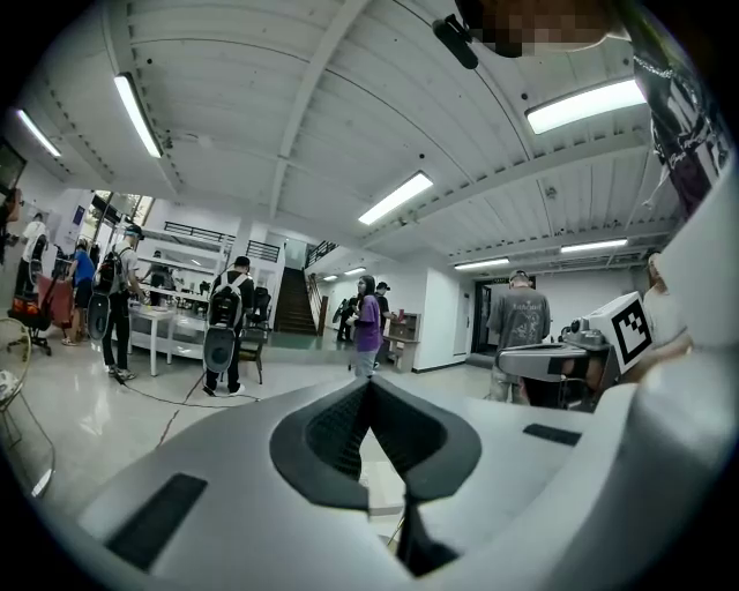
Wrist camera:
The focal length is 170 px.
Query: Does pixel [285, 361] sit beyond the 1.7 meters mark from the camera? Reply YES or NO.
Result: YES
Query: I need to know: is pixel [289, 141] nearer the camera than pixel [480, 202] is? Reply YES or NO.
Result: YES
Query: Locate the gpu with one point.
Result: can't see any gpu
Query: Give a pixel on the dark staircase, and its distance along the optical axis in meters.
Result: [299, 306], 5.25 meters
